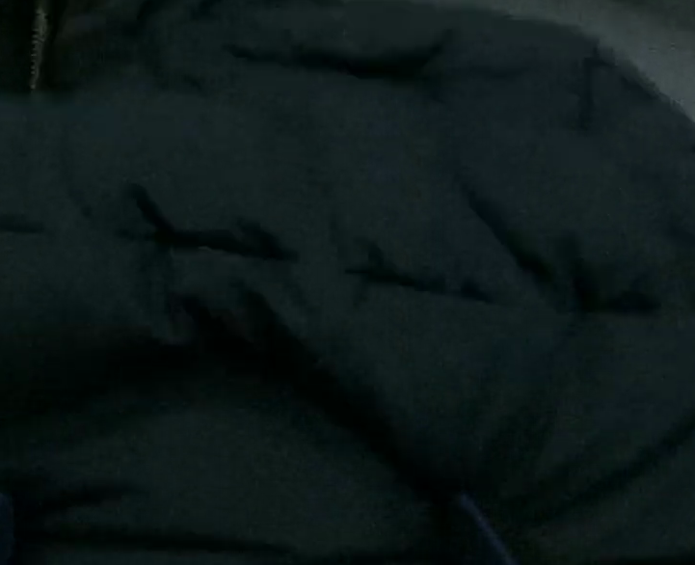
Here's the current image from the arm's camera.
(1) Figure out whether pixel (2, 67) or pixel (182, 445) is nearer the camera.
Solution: pixel (182, 445)
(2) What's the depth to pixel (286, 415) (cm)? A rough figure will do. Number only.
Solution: 11
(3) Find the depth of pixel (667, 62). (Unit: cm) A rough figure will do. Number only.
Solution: 32
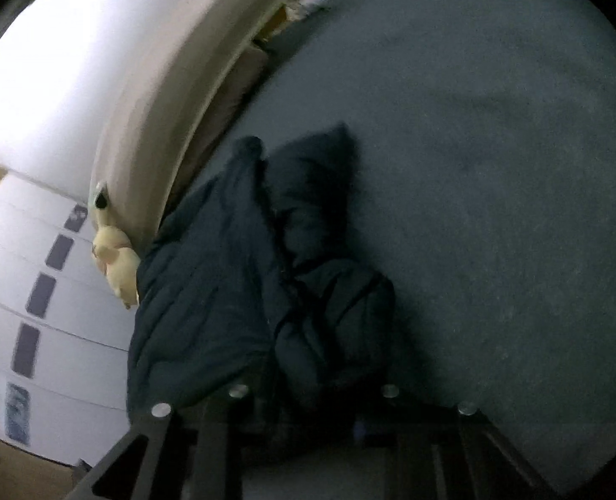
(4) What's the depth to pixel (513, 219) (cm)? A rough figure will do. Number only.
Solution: 9
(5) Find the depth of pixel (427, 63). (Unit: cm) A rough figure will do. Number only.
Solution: 17
